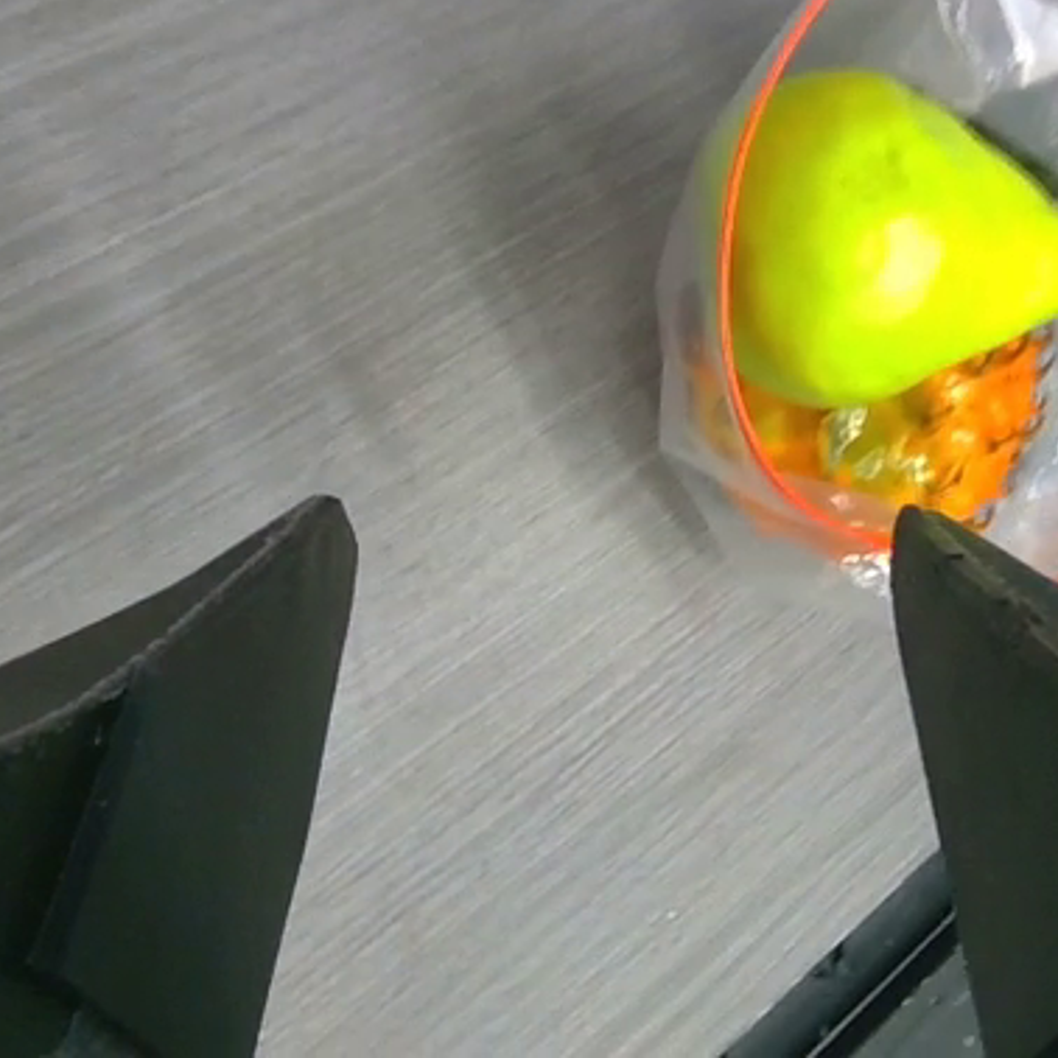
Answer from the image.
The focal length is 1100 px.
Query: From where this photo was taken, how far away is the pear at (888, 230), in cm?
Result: 22.3
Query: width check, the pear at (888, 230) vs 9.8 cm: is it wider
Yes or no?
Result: no
